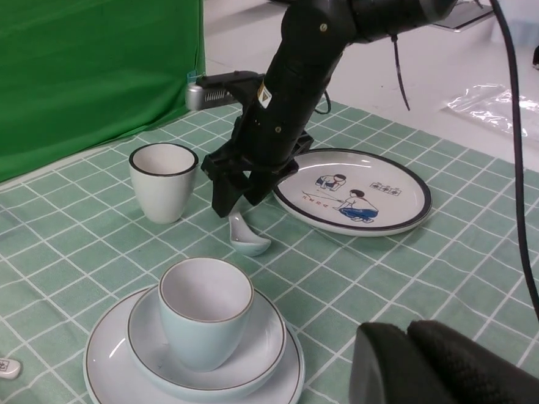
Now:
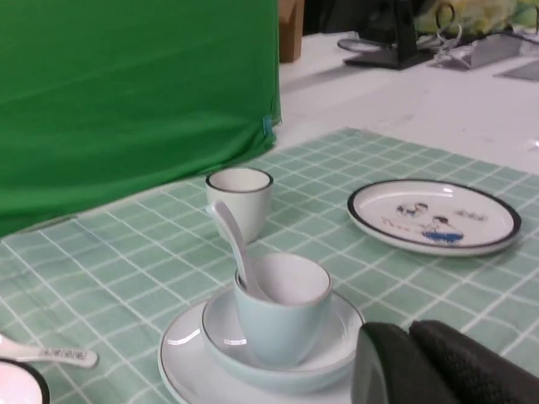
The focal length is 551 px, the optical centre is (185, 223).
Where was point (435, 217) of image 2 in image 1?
[352, 191]
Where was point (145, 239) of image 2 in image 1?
[67, 219]
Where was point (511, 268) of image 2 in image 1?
[420, 247]
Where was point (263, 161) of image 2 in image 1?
[187, 121]
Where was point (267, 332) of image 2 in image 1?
[192, 345]
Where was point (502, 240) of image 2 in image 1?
[413, 219]
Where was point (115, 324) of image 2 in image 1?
[38, 324]
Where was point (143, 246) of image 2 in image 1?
[66, 227]
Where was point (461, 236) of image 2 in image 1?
[375, 212]
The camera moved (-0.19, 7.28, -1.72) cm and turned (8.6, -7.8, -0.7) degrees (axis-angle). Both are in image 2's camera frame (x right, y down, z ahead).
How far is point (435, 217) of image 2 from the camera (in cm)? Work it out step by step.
In image 1: (352, 191)
Lens distortion: small
With the camera's turn undone = (352, 191) rotated by (-8.6, 7.8, 0.7) degrees = (439, 277)
Parallax in y = 277 − 217 = 60 px
Pixels from centre = 277 − 223 = 54 px
Depth = (focal length × move down − pixels from centre × move ahead) ÷ parallax = (551 × 7.28 − 54 × (-1.72)) ÷ 60 = (4011.28 − (-92.88)) ÷ 60 = 4104.16 ÷ 60 = 68.4 cm
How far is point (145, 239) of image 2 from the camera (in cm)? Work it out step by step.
In image 1: (67, 219)
Lens distortion: small
With the camera's turn undone = (67, 219) rotated by (-8.6, 7.8, 0.7) degrees = (143, 301)
Parallax in y = 301 − 239 = 62 px
Pixels from centre = 301 − 223 = 78 px
Depth = (focal length × move down − pixels from centre × move ahead) ÷ parallax = (551 × 7.28 − 78 × (-1.72)) ÷ 62 = (4011.28 − (-134.16)) ÷ 62 = 4145.44 ÷ 62 = 66.9 cm
